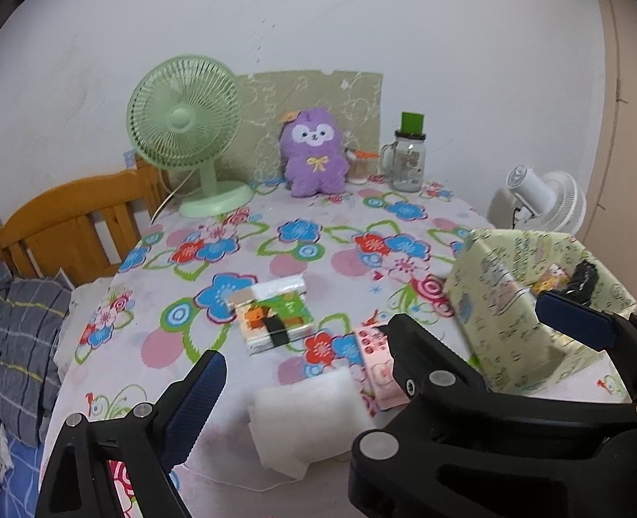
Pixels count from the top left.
I want to know how far the spot at pixel (451, 96) is from the camera.
approximately 61.3cm
what is distance of the spot at pixel (293, 481) to the camera
approximately 15.5cm
How far into the scene is the spot at pixel (119, 209), counting from the camera?
approximately 61.8cm
I'd like to know which is nearer the camera: the spot at pixel (129, 447) or the spot at pixel (168, 258).
the spot at pixel (129, 447)
i need the depth for the spot at pixel (373, 177)
approximately 69.4cm
